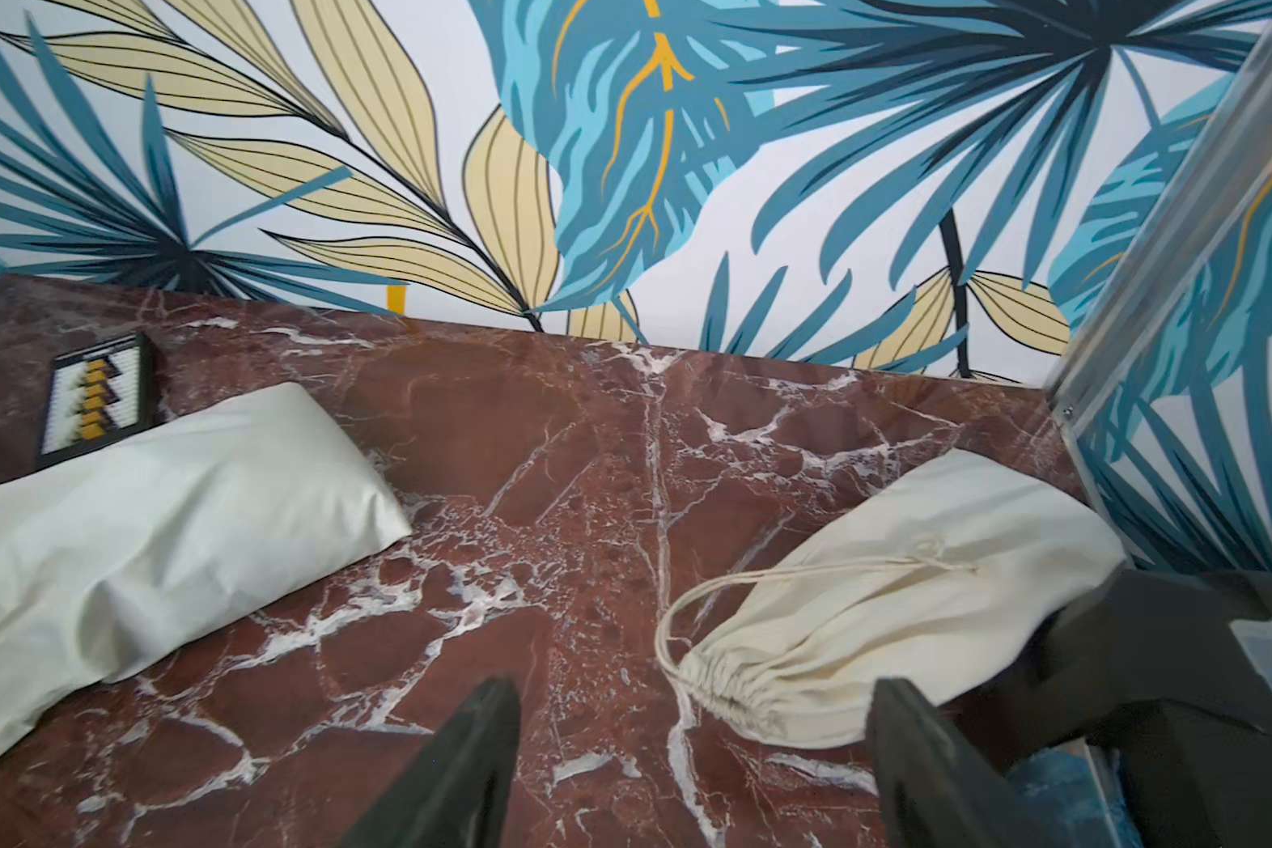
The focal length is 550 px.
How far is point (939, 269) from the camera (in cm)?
48.8
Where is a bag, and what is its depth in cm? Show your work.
Location: (922, 590)
Opposite edges: (843, 516), (942, 702)
Size in pixels = sqrt((942 - 843)**2 + (702 - 516)**2) = 211 px
Physical size ~ 10.6 cm
Depth = focal length * physical size / size in pixels = 550 * 10.6 / 211 = 27.6 cm
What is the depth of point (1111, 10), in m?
0.357
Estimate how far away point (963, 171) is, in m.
0.431
